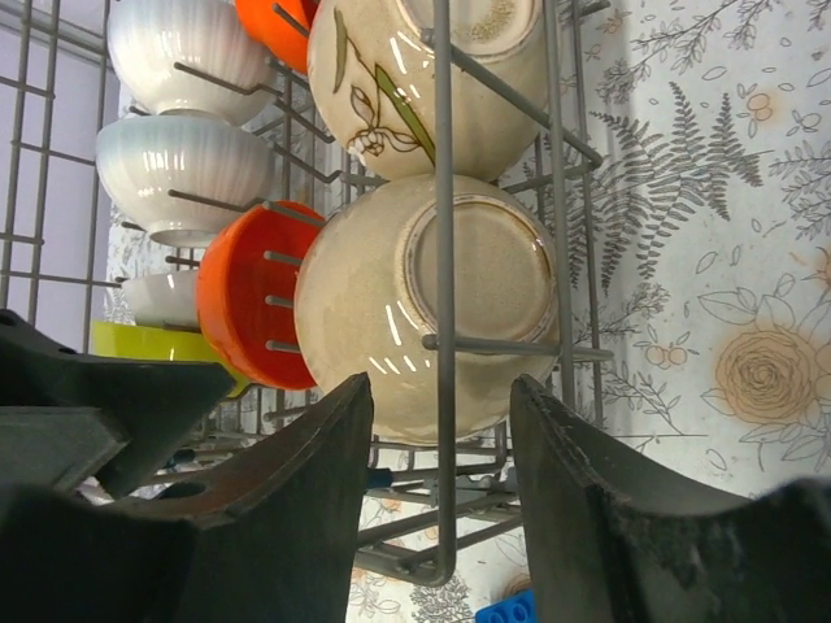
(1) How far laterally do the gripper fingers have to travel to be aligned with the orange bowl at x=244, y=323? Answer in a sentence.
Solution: The side-to-side move that centers the gripper on the orange bowl at x=244, y=323 is 102 millimeters left.
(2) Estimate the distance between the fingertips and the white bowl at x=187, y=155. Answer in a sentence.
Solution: The separation between the fingertips and the white bowl at x=187, y=155 measures 283 millimeters.
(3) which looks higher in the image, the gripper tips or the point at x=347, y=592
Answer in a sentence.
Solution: The gripper tips are higher in the image.
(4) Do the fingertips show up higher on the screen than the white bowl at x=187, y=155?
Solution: No.
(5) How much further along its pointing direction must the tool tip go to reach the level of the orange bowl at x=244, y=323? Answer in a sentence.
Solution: Projected onto the approach axis, the distance from the fingertips to the orange bowl at x=244, y=323 comes to 102 millimeters.
